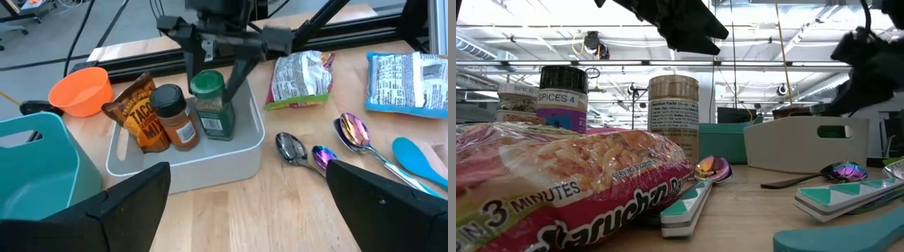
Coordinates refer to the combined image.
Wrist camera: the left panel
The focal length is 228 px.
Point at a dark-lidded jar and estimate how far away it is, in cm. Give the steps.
Location: (176, 115)
Edge pixels: (161, 124), (189, 111)
Apparent size = sqrt((189 - 161)^2 + (124 - 111)^2) = 31 px
Actual size: about 4.2 cm
Distance = focal length * actual size / apparent size = 228 * 4.2 / 31 = 30.9 cm
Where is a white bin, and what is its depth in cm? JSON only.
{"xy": [211, 171], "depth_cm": 28.4}
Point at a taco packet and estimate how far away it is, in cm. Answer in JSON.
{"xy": [140, 112], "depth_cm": 30.7}
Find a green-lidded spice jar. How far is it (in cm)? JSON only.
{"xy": [211, 105], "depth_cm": 29.8}
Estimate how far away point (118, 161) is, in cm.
28.8
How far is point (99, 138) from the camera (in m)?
0.414
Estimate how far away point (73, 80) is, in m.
0.484
